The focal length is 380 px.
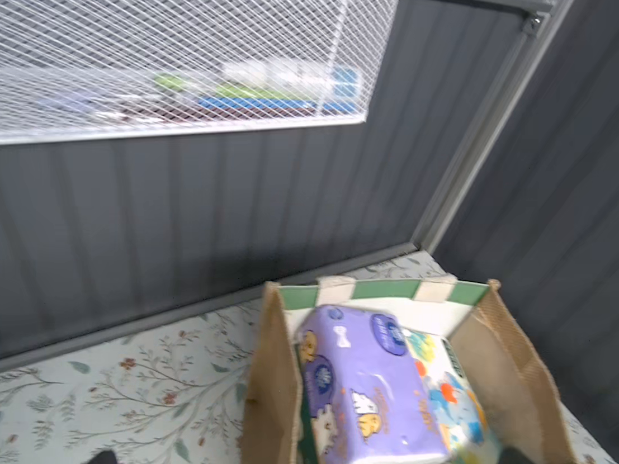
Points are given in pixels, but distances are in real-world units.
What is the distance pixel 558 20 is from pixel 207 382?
0.701 metres

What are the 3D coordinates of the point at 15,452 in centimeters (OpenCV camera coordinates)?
(-32.3, 22.7, 39.8)

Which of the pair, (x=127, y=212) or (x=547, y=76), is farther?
(x=547, y=76)

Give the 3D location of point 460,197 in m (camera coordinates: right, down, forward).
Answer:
(0.301, -0.063, 0.759)

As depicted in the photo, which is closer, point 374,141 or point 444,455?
point 444,455

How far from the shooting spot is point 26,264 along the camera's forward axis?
425 mm

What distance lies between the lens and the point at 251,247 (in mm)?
591

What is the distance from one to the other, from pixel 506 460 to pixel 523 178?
0.669 meters

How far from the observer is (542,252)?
648 millimetres

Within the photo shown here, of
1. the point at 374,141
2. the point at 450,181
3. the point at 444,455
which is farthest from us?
the point at 450,181

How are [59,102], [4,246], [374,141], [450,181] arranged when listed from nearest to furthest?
[59,102]
[4,246]
[374,141]
[450,181]

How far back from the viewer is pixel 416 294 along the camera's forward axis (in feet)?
1.317

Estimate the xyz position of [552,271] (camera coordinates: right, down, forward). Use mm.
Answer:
(412, 65, 639)

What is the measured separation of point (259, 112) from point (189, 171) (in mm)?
175

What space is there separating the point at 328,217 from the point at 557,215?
372mm

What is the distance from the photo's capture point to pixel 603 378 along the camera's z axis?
23.39 inches

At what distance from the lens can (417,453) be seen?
0.292 meters

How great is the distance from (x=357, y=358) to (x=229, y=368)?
26.2 cm

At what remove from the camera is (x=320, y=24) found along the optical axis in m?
0.317

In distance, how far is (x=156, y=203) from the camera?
1.504ft

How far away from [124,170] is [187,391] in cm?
27.4

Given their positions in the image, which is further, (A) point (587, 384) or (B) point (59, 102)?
(A) point (587, 384)

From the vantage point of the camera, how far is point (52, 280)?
454 millimetres
